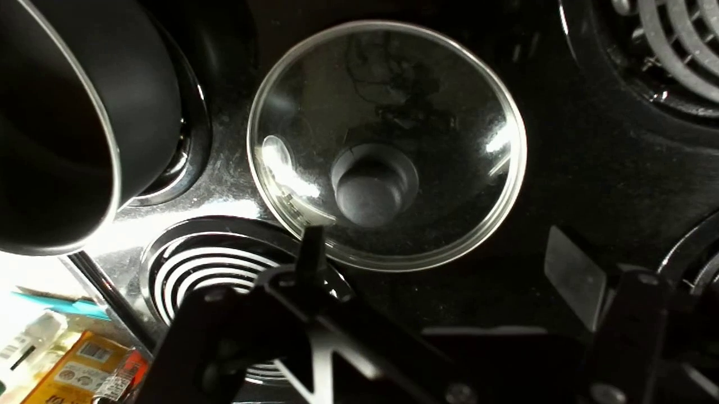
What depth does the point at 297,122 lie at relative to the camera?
298 mm

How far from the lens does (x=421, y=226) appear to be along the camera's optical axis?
33.8 centimetres

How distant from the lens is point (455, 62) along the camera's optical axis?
0.835 feet

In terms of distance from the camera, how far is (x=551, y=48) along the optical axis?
248mm

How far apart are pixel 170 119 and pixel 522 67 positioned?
222 millimetres

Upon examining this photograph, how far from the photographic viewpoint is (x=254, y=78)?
0.955 feet

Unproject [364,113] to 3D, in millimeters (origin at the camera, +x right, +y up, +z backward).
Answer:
(2, 63, -286)

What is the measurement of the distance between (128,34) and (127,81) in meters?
0.03

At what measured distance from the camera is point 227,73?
0.29 metres

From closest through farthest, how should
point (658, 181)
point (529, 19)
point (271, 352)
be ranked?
point (271, 352) → point (529, 19) → point (658, 181)

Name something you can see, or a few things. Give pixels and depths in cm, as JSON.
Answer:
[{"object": "lid", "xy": [388, 111], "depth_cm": 28.3}]

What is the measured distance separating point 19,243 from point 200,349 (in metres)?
0.26

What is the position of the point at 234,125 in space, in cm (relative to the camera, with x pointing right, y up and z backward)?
(-9.6, 5.9, -31.2)

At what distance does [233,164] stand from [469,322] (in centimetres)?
25.2

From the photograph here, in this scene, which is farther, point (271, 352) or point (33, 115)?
point (33, 115)

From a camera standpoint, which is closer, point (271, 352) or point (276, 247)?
point (271, 352)

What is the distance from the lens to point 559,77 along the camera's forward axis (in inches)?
10.06

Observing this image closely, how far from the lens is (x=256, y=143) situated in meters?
0.31
